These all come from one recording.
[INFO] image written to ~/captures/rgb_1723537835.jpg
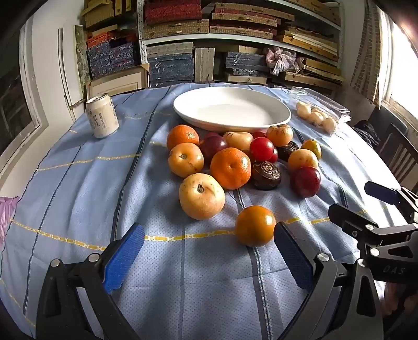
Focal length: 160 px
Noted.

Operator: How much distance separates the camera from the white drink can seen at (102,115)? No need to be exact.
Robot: 10 inches.
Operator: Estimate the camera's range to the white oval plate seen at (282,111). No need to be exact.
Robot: 13 inches.
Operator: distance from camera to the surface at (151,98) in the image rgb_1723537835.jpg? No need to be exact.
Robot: 19 inches.
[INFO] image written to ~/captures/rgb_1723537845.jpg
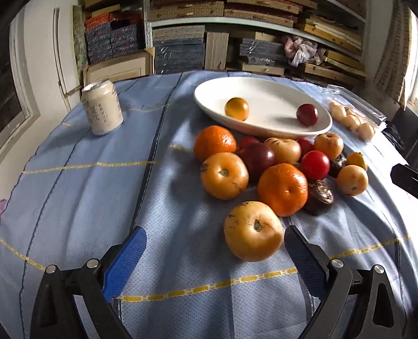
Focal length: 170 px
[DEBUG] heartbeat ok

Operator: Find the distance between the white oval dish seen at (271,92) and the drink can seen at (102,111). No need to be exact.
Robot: 14 inches.
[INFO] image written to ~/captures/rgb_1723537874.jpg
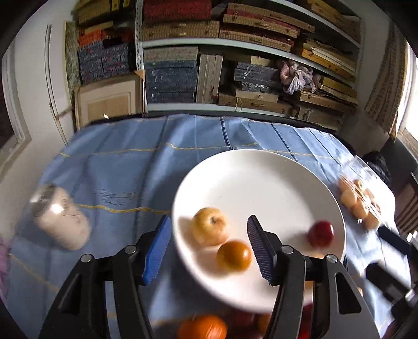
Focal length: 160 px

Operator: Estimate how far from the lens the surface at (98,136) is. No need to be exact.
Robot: 14 inches.
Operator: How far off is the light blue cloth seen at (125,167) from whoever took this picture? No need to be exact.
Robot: 11 inches.
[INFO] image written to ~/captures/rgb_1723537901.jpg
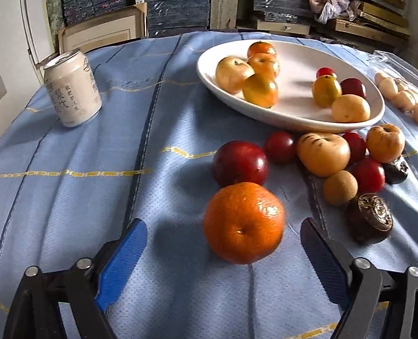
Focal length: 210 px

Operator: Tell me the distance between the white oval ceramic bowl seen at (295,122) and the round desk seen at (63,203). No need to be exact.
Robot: 9 inches.
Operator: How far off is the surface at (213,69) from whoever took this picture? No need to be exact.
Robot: 10 inches.
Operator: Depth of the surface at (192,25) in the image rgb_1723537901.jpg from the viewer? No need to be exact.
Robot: 42 inches.
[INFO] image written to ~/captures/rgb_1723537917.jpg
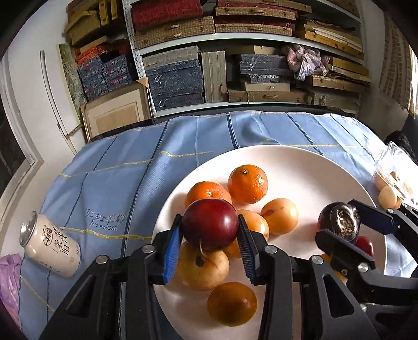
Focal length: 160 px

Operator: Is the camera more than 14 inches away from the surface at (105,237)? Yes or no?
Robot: No.
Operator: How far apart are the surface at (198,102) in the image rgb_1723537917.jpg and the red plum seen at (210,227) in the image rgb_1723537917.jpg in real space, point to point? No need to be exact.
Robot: 46 inches.
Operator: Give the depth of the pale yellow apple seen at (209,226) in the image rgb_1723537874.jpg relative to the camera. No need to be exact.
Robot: 6 inches.
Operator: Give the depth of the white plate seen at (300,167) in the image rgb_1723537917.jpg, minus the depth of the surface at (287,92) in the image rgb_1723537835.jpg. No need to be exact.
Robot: -14 inches.
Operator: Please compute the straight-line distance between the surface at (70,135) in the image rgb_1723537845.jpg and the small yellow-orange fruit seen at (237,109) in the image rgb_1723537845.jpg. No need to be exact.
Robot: 13 inches.
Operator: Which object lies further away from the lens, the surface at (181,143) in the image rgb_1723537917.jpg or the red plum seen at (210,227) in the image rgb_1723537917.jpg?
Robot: The surface at (181,143) in the image rgb_1723537917.jpg.
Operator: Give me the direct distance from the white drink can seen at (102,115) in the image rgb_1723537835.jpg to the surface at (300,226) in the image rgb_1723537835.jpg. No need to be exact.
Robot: 15 inches.
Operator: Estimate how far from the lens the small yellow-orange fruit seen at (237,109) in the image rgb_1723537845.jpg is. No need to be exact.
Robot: 9 inches.
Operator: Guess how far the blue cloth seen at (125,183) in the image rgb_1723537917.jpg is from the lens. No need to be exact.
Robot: 10 inches.
